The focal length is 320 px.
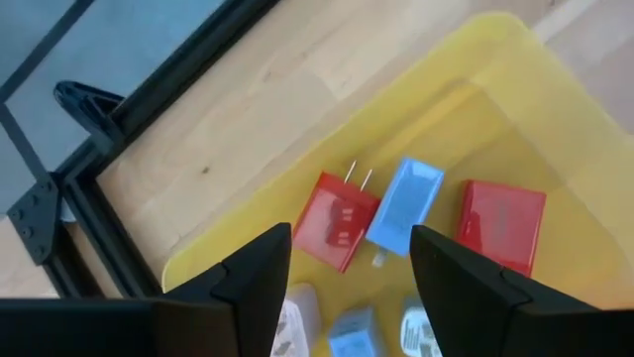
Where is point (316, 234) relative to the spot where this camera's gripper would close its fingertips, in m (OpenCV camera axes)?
(-0.012, 0.017, 0.109)

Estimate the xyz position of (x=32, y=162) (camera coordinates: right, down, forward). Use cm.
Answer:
(-123.1, -8.4, 135.7)

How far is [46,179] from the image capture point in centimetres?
27.8

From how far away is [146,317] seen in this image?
36mm

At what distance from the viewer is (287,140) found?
256 mm

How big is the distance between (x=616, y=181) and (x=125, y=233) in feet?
1.232

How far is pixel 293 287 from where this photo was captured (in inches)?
9.68

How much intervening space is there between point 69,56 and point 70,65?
43mm

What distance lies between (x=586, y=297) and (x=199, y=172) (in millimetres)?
296

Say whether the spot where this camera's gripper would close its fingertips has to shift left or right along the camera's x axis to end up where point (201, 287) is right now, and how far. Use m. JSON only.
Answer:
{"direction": "left", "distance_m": 0.034}

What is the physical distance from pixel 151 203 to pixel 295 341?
0.576 feet

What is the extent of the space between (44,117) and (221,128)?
155.7cm

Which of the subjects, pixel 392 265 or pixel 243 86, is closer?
pixel 392 265

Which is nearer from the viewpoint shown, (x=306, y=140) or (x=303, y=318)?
(x=303, y=318)

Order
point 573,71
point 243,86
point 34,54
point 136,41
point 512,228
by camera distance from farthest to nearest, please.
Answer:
1. point 34,54
2. point 136,41
3. point 243,86
4. point 573,71
5. point 512,228

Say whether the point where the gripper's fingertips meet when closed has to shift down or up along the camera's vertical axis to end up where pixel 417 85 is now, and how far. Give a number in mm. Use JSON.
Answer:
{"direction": "up", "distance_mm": 84}

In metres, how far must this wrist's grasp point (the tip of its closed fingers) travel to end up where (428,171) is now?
0.097

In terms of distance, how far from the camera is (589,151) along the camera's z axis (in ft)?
0.683

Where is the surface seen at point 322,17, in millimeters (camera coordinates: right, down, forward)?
(2, -129, 251)

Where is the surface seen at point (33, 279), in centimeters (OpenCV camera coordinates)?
(-27.8, 9.4, 30.8)

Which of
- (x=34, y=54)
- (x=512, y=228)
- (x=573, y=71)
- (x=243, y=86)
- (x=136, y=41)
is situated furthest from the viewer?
(x=34, y=54)

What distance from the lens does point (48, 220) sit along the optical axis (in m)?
0.277

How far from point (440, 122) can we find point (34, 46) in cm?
182.9

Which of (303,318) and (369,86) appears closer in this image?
(303,318)

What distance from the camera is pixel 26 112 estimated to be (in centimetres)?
137.3

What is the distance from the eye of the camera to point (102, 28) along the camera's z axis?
4.260 feet

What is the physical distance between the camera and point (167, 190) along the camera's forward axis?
278 millimetres
